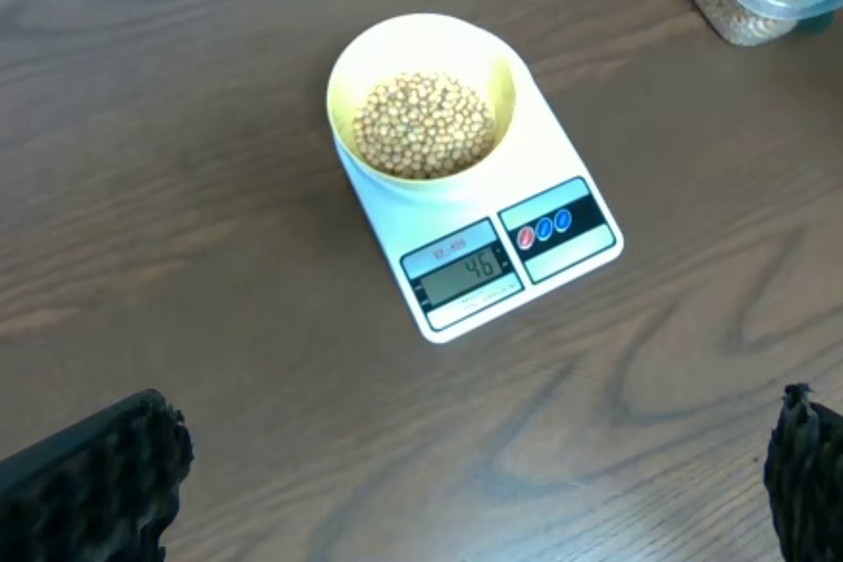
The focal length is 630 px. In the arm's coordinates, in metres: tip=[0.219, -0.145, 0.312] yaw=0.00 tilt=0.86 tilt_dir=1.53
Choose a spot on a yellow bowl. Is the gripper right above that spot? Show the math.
Yellow bowl: pixel (412, 43)
Spot straight below the gripper: (454, 468)
Offset right in the image ≈ -0.035 m
Offset up in the image ≈ 0.261 m
Image right, in the arm's axes = (cos(yaw), sin(yaw)) = (cos(0.00), sin(0.00)) = (1.000, 0.000)
Image up, in the arm's axes = (-sin(yaw), cos(yaw)) = (0.000, 1.000)
Move = offset right · image right + offset up · image up = -0.035 · (1.000, 0.000) + 0.261 · (0.000, 1.000) = (-0.035, 0.261) m
New position = tip + move = (0.219, -0.145) + (-0.035, 0.261) = (0.184, 0.116) m
Length of the move = √((-0.035)² + 0.261²) = 0.263 m
Lined up (within 0.02 m)? 0.263 ≥ 0.02, so no
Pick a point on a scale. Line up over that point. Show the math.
Scale: pixel (493, 233)
Spot straight below the gripper: (454, 468)
Offset right in the image ≈ 0.023 m
Offset up in the image ≈ 0.147 m
Image right, in the arm's axes = (cos(yaw), sin(yaw)) = (cos(0.00), sin(0.00)) = (1.000, 0.000)
Image up, in the arm's axes = (-sin(yaw), cos(yaw)) = (0.000, 1.000)
Move = offset right · image right + offset up · image up = 0.023 · (1.000, 0.000) + 0.147 · (0.000, 1.000) = (0.023, 0.147) m
New position = tip + move = (0.219, -0.145) + (0.023, 0.147) = (0.242, 0.002) m
Length of the move = √(0.023² + 0.147²) = 0.149 m
Already lined up (within 0.02 m)? 0.149 ≥ 0.02, so no
